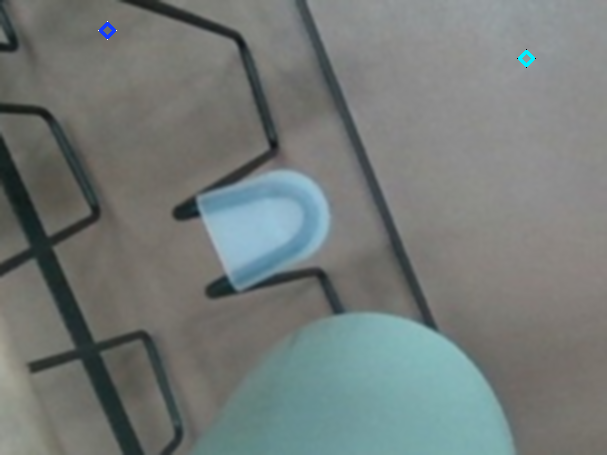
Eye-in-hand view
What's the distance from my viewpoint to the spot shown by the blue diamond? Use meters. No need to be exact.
0.34 m
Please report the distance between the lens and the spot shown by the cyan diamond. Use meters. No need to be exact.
0.31 m
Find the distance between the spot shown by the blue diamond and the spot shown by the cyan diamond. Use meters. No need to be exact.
0.16 m
